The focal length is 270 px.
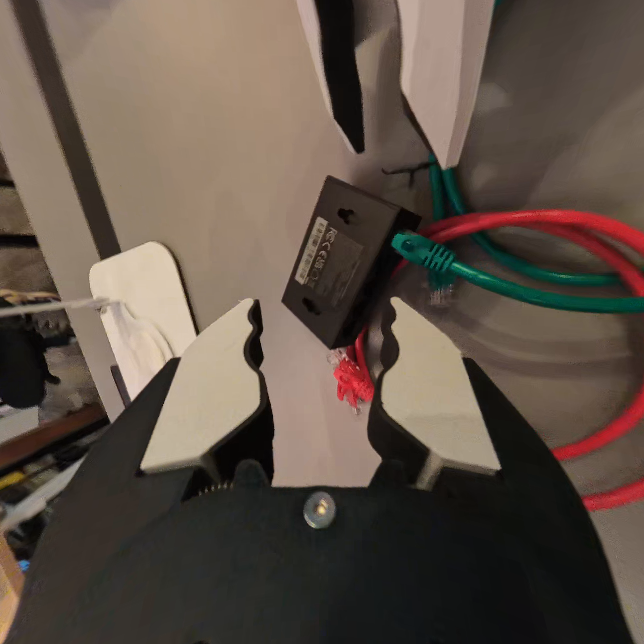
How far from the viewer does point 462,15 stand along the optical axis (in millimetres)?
62

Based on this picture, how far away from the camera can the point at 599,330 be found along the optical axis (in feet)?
0.429

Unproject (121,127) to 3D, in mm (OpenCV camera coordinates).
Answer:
(-178, -173, 241)

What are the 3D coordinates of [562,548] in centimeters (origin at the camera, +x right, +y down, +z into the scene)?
(4.2, 4.0, 4.7)

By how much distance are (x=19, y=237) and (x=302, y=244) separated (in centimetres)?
193.5

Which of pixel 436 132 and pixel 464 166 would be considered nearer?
pixel 436 132

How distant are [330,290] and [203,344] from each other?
3.07 inches

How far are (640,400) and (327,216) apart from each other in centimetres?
17.5

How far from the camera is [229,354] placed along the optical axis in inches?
3.56

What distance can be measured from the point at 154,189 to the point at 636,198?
0.318 meters

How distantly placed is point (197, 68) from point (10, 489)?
2.259 meters

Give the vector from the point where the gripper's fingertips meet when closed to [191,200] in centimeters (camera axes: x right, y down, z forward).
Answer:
(-11.0, -9.2, 8.3)

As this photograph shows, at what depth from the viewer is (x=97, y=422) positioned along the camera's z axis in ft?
5.050

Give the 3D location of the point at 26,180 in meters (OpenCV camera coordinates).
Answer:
(-0.371, -0.178, 0.339)

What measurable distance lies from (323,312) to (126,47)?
271 millimetres

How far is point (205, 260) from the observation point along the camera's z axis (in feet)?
0.777

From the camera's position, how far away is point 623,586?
6.06 inches

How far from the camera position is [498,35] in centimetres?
12.1

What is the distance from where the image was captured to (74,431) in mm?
1474

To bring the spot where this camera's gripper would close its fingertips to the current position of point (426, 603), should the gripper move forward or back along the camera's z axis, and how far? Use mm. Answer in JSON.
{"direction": "back", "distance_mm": 104}

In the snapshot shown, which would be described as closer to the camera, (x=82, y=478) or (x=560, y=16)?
(x=82, y=478)

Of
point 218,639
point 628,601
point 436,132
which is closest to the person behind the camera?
point 218,639

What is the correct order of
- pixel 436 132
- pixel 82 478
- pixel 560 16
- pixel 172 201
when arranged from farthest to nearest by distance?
pixel 172 201
pixel 560 16
pixel 436 132
pixel 82 478

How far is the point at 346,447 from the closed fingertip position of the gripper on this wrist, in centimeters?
13.8

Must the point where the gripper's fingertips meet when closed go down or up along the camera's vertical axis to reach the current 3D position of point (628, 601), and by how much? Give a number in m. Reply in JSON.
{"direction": "down", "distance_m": 0.171}

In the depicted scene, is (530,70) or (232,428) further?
(530,70)

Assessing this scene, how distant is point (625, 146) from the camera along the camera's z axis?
0.369ft
